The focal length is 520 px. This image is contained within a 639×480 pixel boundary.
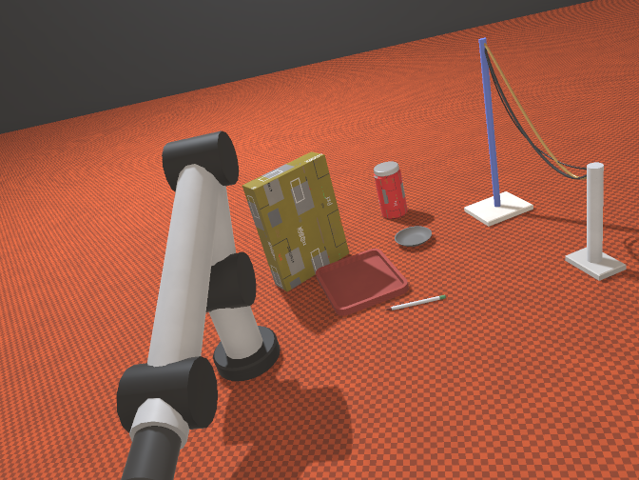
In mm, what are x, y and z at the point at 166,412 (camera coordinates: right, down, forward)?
(-208, 236, 715)

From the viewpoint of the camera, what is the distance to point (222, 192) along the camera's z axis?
0.976 metres

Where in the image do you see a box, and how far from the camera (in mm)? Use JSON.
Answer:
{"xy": [297, 219], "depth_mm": 1222}

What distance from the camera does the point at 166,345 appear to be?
77.9 centimetres

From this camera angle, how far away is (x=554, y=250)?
3.770 ft

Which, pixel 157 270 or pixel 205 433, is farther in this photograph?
pixel 157 270

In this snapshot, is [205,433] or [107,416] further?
[107,416]

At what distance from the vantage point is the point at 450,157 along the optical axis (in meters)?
1.732

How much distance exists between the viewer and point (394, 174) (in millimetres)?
1392

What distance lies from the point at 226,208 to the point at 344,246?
0.429 meters

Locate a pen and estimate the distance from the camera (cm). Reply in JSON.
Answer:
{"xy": [416, 303], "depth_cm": 109.3}

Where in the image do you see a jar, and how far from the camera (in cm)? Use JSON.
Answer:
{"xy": [390, 190], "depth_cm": 140.4}

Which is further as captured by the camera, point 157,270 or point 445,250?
point 157,270

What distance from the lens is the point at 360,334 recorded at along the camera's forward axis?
105.7 cm

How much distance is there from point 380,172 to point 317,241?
0.272 metres

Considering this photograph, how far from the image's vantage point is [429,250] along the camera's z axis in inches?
50.05

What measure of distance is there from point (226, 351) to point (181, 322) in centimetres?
25.5

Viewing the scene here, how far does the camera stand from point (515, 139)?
1731mm

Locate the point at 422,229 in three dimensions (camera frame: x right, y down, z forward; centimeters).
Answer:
(26.3, -2.8, 133.9)

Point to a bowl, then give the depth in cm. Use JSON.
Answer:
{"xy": [413, 236], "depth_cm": 133.7}

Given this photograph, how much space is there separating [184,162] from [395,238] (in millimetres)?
589
